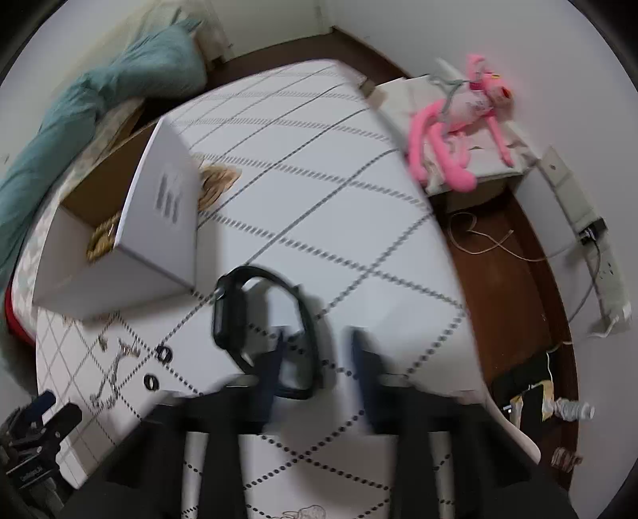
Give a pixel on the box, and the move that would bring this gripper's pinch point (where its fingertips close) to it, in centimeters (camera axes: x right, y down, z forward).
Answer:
[160, 224], offset (-9.6, -6.5, -0.4)

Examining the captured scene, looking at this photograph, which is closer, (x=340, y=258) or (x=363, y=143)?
(x=340, y=258)

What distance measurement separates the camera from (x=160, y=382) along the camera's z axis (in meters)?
0.136

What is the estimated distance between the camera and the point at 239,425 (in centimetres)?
6.5

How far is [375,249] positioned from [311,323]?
0.195ft

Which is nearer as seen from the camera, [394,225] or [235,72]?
[394,225]

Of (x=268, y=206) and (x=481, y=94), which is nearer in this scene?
(x=268, y=206)

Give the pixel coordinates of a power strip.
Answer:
(598, 256)

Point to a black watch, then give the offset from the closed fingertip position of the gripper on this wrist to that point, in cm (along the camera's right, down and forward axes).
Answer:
(259, 319), offset (-3.5, -0.8, 1.2)

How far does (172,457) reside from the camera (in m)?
0.046

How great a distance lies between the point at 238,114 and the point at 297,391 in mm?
273

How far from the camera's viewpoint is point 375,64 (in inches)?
39.04

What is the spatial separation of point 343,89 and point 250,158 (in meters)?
0.133

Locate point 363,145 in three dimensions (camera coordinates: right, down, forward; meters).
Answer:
(0.037, -0.099, 0.175)

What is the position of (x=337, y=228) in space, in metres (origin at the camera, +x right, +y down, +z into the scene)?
(0.013, -0.027, 0.153)

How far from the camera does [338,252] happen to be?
0.147 metres

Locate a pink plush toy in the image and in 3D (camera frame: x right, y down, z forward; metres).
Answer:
[459,120], at (0.351, -0.374, 0.450)

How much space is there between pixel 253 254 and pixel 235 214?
1.54 inches

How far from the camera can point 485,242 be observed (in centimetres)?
56.3

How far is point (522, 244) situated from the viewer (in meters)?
0.525

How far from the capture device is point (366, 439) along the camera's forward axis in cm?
10.7
